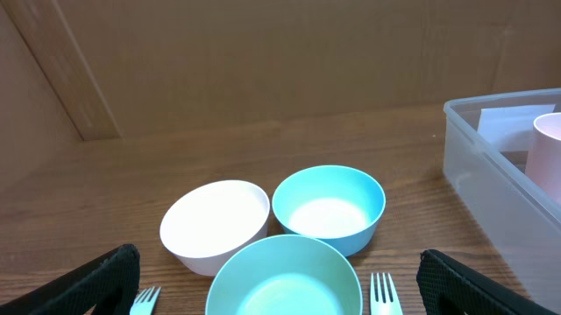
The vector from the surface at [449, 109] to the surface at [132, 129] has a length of 61.6cm.
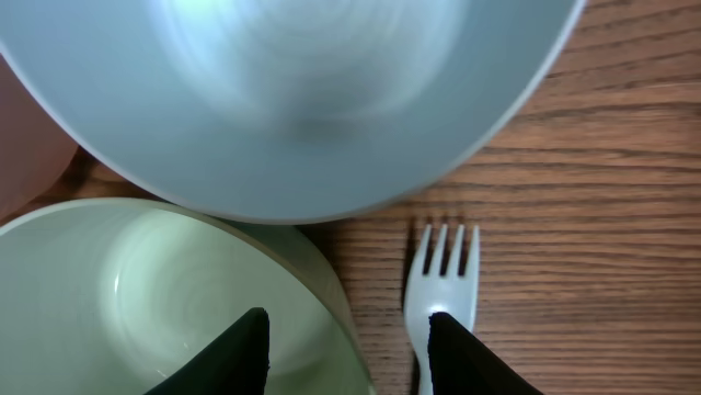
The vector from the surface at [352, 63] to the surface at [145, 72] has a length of 6.0cm.
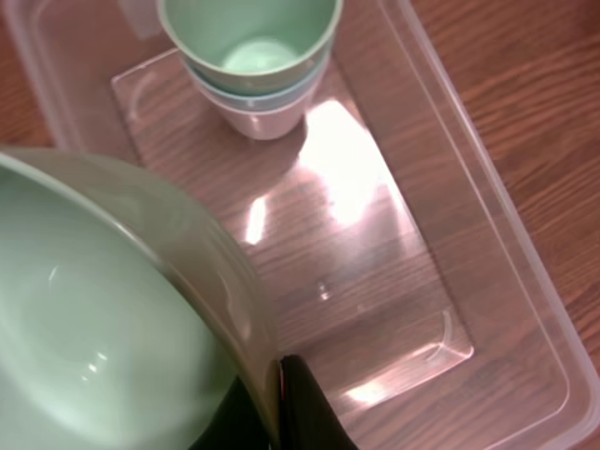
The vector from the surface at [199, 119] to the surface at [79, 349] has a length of 20.5cm.
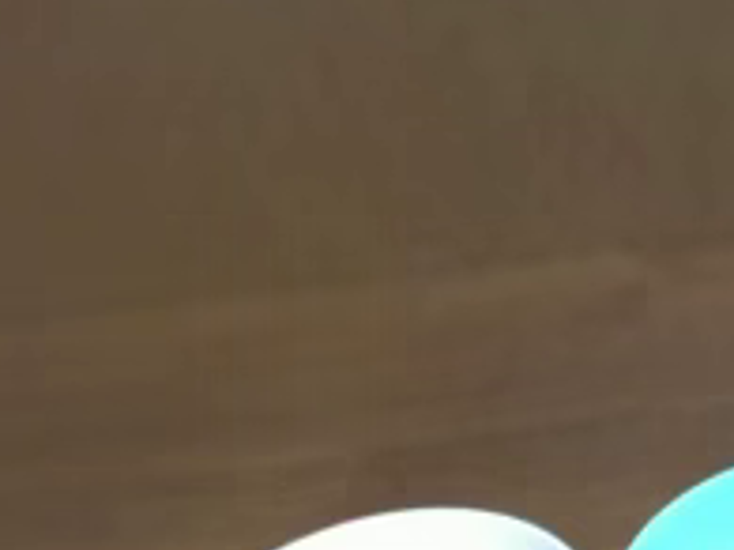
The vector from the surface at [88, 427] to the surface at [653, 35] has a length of 30.8cm.
